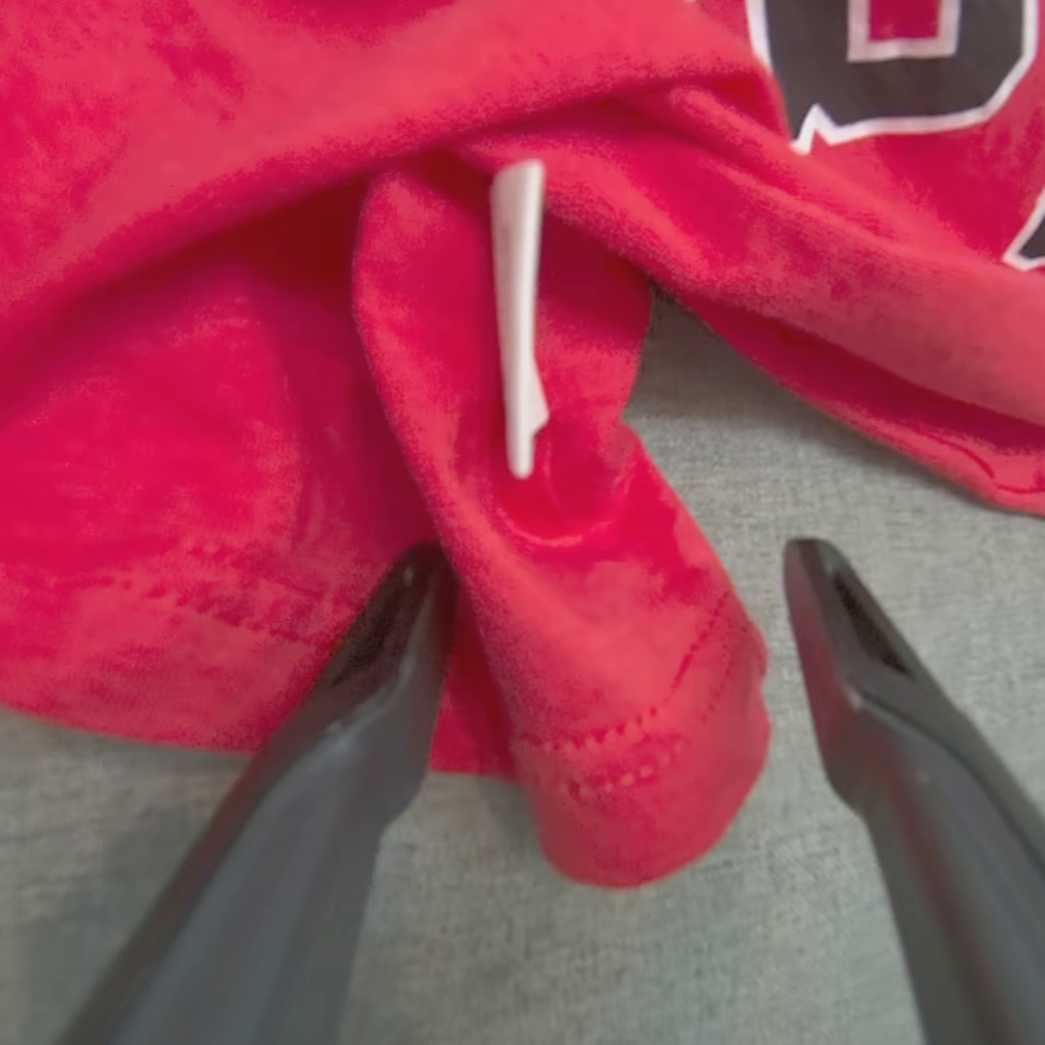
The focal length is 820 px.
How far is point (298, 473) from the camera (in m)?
0.097
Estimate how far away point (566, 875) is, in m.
0.102
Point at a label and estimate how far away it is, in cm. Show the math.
Location: (519, 318)
Edge pixels: (517, 164), (521, 478)
Size in pixels = sqrt((521 - 517)**2 + (478 - 164)**2) = 314 px
Physical size ~ 3.5 cm
Depth = focal length * physical size / size in pixels = 820 * 3.5 / 314 = 9.1 cm
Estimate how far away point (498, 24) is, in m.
0.083
